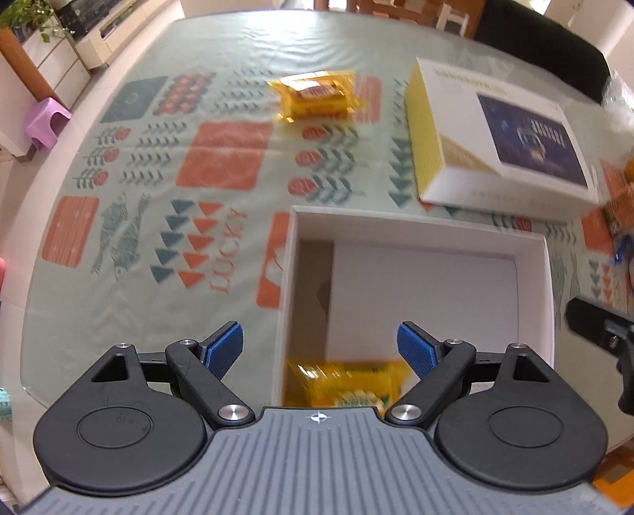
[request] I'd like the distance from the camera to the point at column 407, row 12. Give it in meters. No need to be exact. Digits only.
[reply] 0.53
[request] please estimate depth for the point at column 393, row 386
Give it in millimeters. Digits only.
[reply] 210
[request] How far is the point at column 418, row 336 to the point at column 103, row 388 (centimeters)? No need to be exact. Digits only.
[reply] 12
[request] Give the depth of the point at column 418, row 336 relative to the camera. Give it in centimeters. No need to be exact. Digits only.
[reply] 12
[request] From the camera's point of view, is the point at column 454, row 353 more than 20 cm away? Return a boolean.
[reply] false
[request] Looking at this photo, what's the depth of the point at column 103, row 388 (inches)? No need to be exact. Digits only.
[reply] 2
